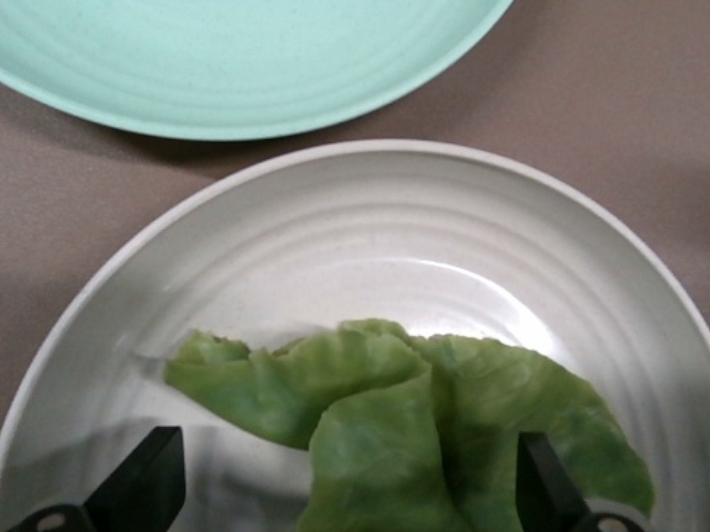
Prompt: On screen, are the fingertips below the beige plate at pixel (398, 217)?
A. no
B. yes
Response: B.

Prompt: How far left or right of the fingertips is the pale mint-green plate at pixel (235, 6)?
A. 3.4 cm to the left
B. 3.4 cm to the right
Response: A.

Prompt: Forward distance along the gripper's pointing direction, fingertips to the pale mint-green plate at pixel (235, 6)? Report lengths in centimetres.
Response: 1.1 cm

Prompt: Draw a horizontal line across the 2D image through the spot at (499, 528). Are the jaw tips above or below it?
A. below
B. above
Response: B.

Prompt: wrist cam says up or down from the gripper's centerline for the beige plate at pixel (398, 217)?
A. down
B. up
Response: B.

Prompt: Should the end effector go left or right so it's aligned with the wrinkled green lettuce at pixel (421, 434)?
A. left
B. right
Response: B.

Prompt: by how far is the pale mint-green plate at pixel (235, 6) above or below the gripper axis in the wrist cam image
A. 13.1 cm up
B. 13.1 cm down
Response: A.

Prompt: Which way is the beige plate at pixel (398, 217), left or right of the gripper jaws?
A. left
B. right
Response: B.

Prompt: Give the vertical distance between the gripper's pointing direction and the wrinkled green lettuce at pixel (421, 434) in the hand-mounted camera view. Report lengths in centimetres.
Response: 1.6 cm up

